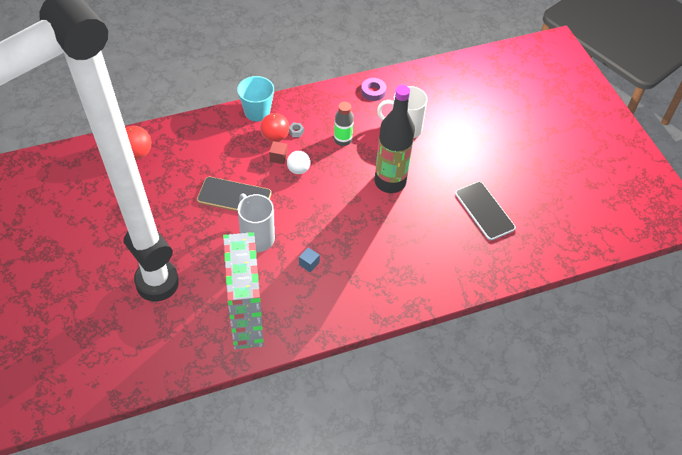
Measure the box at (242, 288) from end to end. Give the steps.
Real span ≈ 24.0 cm
Edges: (238, 234), (247, 347)
Span in pixels = √((247 − 238)² + (347 − 234)²) = 113 px
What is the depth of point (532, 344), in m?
2.604
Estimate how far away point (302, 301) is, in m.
1.822
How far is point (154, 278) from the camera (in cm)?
176.5
